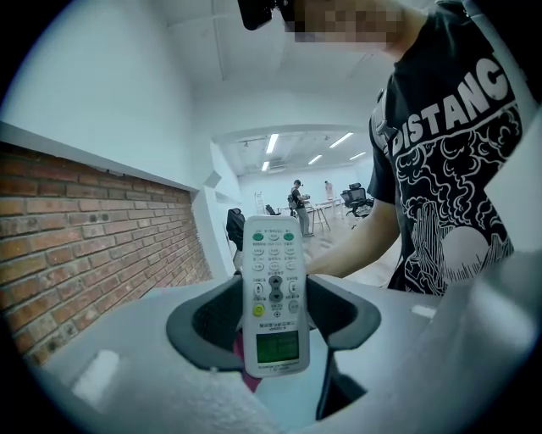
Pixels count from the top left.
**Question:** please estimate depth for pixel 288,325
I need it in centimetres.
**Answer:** 7.3

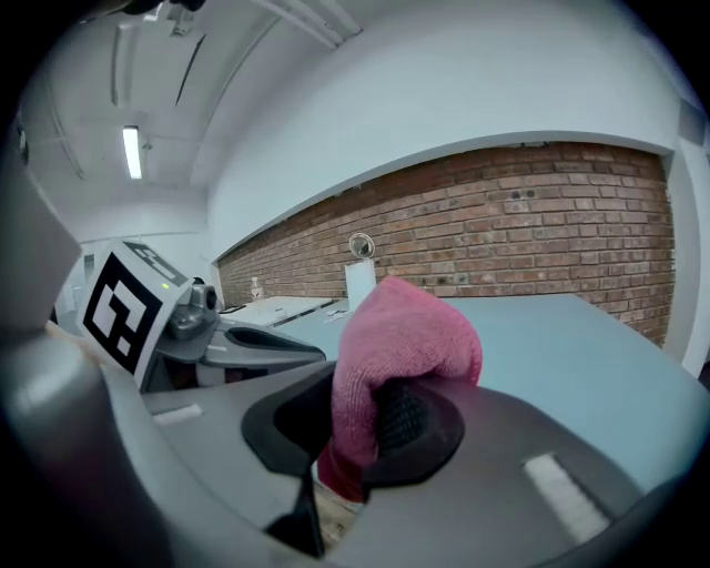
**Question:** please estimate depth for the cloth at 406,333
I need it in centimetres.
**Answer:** 7.7

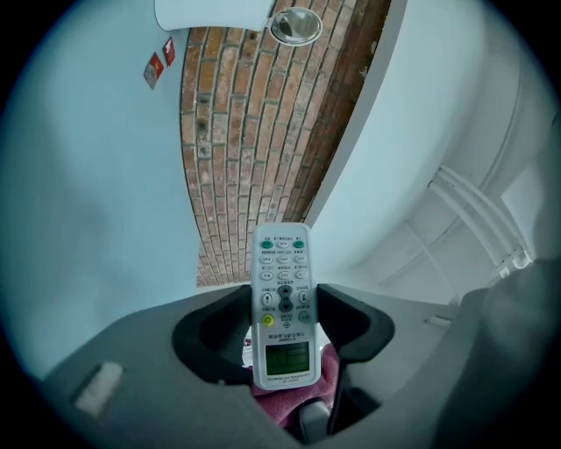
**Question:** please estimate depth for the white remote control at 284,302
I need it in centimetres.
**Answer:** 7.9

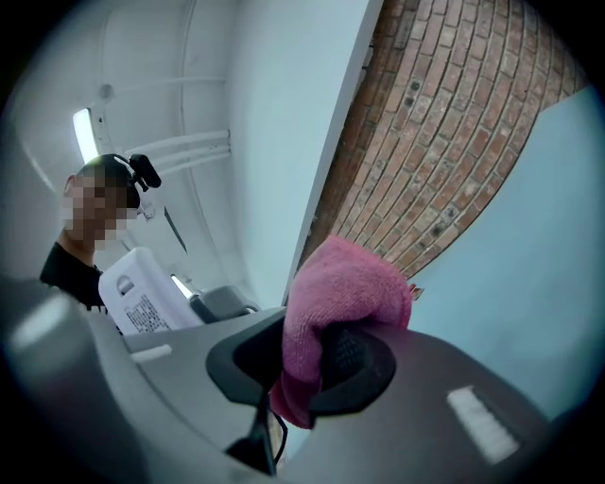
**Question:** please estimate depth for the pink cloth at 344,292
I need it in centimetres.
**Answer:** 7.5

